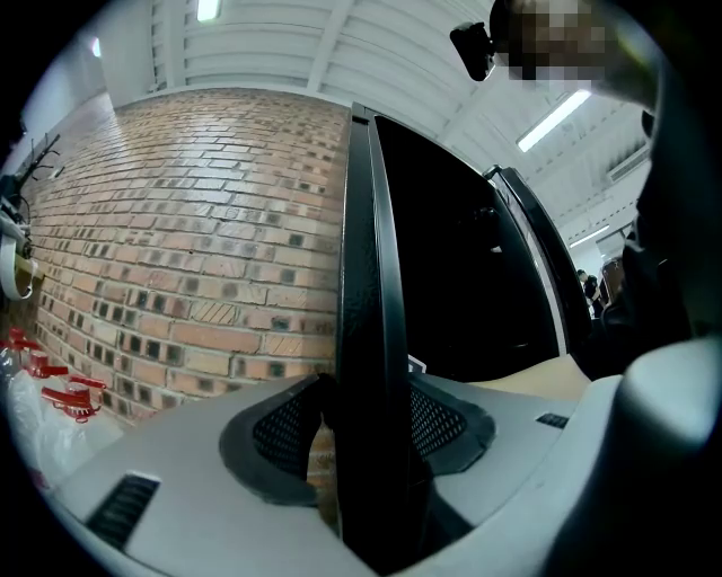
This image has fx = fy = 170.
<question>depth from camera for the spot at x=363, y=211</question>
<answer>It's 0.109 meters away.</answer>
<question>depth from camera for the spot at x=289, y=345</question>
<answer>It's 0.377 meters away.</answer>
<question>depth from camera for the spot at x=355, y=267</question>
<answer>It's 0.098 meters away.</answer>
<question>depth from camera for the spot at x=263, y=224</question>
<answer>It's 0.445 meters away.</answer>
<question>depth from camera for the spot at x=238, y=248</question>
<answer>It's 0.398 meters away.</answer>
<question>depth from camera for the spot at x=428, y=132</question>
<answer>It's 1.434 meters away.</answer>
